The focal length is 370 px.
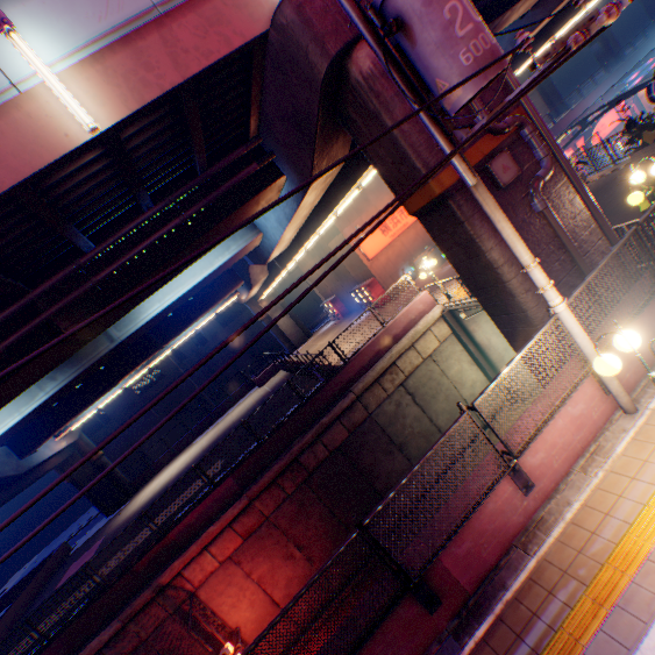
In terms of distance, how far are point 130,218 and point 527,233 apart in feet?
31.3

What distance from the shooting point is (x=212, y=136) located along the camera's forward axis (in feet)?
31.7

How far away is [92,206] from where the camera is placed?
844cm

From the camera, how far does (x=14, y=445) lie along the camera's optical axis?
2215 cm

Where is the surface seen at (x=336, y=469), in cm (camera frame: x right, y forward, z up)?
(39, 1588, -616)

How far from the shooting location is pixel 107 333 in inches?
556

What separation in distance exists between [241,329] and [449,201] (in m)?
6.50

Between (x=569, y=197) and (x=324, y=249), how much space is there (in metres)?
21.8

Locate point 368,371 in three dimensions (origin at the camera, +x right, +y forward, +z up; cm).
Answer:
(181, 1665, -201)

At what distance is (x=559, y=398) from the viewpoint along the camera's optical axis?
246 inches

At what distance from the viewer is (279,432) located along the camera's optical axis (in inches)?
608

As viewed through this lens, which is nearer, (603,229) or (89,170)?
(89,170)

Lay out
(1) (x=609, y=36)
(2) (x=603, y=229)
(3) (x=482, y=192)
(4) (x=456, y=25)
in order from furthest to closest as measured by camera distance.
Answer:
(1) (x=609, y=36), (2) (x=603, y=229), (3) (x=482, y=192), (4) (x=456, y=25)

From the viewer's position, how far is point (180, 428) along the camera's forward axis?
44.3 meters

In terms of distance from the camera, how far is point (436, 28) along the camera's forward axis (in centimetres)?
430

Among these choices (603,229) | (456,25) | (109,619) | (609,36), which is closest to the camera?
(456,25)

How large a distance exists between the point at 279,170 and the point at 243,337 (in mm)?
38416

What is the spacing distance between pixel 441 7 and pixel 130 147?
6370mm

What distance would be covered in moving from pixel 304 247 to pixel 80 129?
12194mm

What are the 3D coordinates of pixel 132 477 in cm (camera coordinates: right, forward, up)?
(-2451, 4558, -1886)

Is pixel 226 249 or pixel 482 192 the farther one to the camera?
pixel 226 249

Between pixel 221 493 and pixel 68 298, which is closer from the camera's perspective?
pixel 68 298

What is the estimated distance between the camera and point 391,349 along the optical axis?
17.0m
